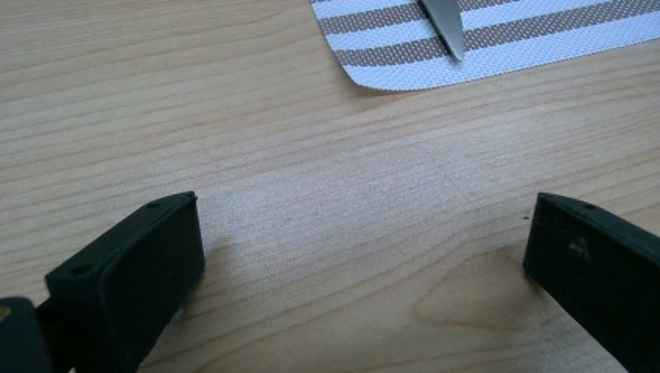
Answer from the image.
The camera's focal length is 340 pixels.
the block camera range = can't see any block
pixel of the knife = (444, 27)
